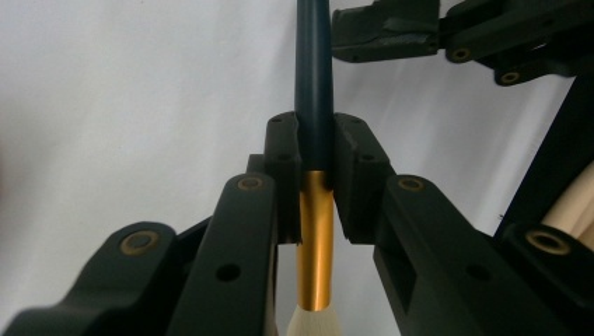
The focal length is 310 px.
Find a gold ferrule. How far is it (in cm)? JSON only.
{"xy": [314, 248], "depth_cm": 11.0}
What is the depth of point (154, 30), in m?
0.147
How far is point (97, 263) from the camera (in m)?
0.057
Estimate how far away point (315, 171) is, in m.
0.108
